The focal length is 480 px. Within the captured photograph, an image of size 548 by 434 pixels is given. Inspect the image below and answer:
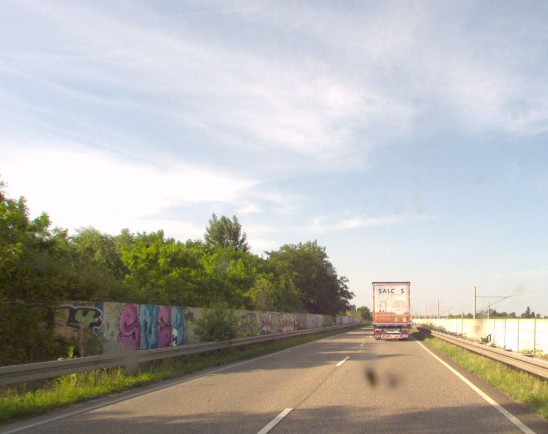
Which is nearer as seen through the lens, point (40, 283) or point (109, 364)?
point (109, 364)

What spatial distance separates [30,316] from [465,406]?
12.0 metres

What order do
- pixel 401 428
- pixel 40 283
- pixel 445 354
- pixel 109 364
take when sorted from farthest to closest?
pixel 445 354 > pixel 40 283 > pixel 109 364 > pixel 401 428

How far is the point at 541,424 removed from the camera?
571 cm

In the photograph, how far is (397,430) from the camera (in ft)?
19.1

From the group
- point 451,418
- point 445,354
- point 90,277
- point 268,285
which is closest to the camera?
point 451,418

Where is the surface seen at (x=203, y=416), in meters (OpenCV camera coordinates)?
(-1.13, 3.16, 7.74)

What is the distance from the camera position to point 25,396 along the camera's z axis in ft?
31.6

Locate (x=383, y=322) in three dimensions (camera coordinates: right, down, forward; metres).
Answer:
(7.23, 6.68, 30.44)

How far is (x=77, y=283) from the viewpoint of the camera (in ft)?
52.6

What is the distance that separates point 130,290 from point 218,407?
10.5 m

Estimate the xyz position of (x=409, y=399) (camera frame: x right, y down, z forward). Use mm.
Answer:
(2514, 3334, 8326)

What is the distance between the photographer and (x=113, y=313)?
16365mm

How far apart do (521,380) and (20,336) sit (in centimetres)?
1320

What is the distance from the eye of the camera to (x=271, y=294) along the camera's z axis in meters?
37.3

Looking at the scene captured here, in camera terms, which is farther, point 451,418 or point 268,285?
point 268,285

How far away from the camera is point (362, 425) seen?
6416 mm

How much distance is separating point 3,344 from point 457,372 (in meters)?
12.1

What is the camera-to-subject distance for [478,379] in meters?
10.4

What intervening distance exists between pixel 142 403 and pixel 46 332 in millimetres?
6773

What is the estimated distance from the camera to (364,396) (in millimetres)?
8921

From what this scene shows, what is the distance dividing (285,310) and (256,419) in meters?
34.5

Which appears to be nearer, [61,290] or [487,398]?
[487,398]
